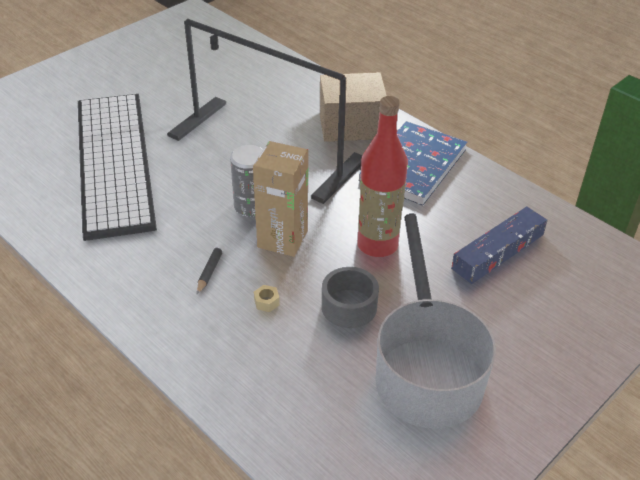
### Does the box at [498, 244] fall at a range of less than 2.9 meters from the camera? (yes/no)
Yes.

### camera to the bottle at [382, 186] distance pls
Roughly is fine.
1.3 meters.

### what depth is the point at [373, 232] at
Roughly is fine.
1.4 meters.

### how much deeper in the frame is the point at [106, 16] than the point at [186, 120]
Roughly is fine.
2.2 meters.

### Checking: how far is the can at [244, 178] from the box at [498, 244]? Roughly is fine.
0.5 meters.

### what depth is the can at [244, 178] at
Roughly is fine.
1.5 meters.

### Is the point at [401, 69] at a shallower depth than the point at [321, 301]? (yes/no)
No.

